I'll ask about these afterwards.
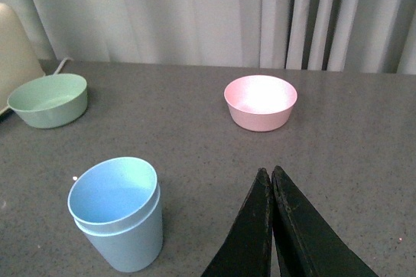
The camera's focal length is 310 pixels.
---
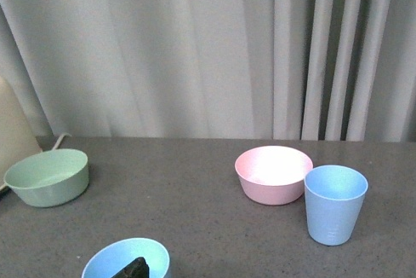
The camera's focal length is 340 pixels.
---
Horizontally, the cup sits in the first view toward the left.
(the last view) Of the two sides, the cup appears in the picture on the right.
